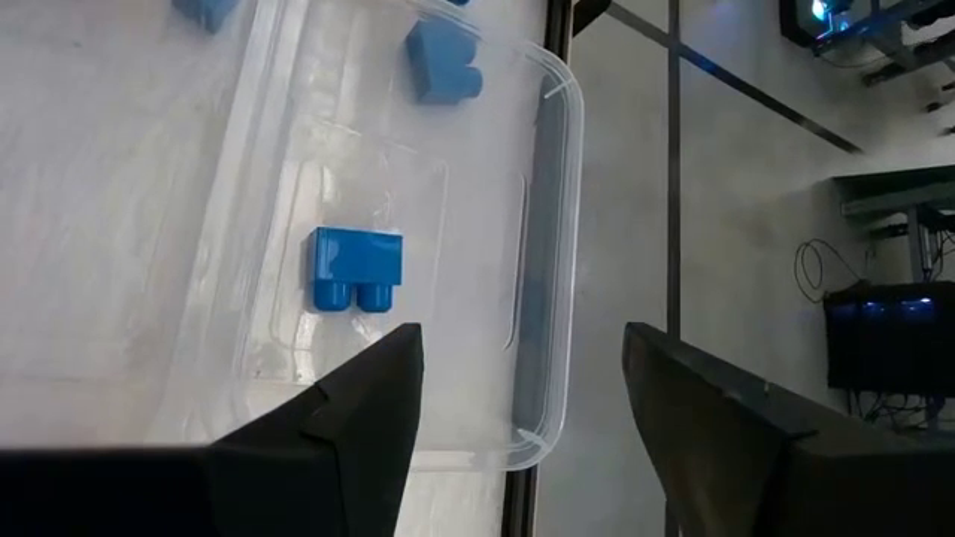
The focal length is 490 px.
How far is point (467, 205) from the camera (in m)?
0.450
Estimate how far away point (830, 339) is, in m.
2.302
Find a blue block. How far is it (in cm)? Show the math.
Position in the image: (355, 255)
Endpoints: (313, 268), (401, 271)
Span in pixels = √((401 - 313)² + (271 - 268)²) = 88 px
Actual span ≈ 6.3 cm
Distance = focal length × actual span / span in pixels = 490 × 6.3 / 88 = 35.1 cm
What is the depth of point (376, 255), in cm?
35.9
